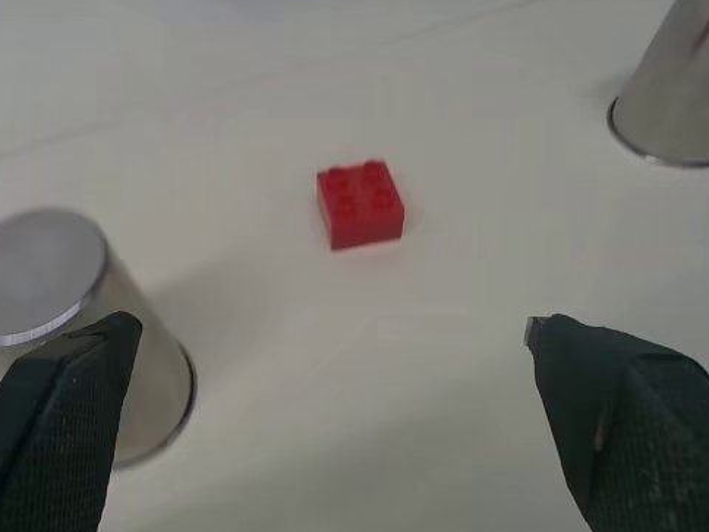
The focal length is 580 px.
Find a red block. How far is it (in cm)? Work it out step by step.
Position in the image: (361, 202)
Edge pixels: (322, 211), (398, 197)
Size in pixels = √((398 − 322)² + (211 − 197)²) = 77 px
Real size ≈ 3.2 cm
Depth = focal length × real size ÷ size in pixels = 580 × 3.2 ÷ 77 = 24.1 cm
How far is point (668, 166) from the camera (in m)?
0.266
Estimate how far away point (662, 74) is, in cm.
25.7
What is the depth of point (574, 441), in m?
0.084
